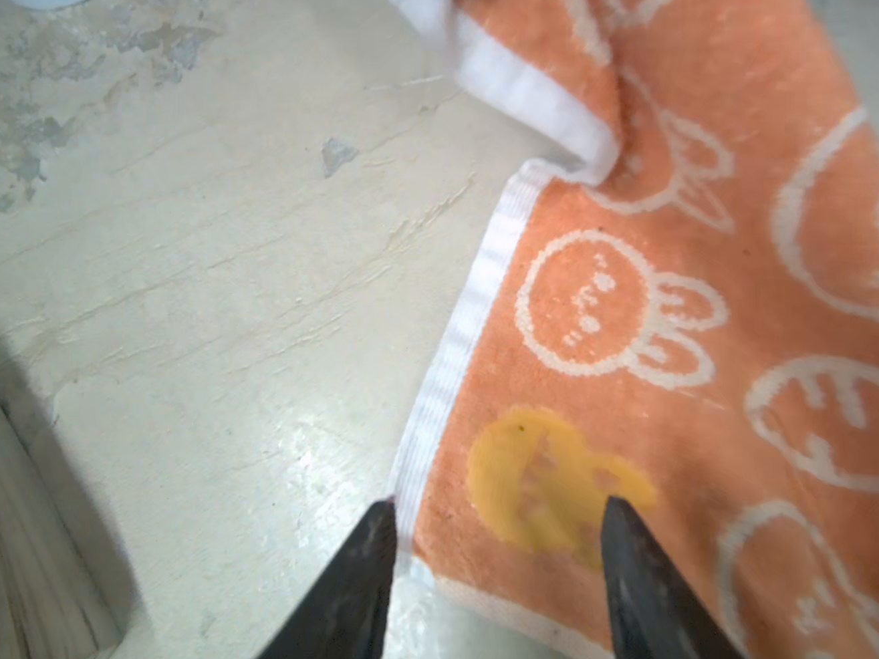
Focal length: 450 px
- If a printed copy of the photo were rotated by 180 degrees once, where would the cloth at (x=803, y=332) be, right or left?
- left
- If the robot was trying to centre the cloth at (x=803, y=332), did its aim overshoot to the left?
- yes
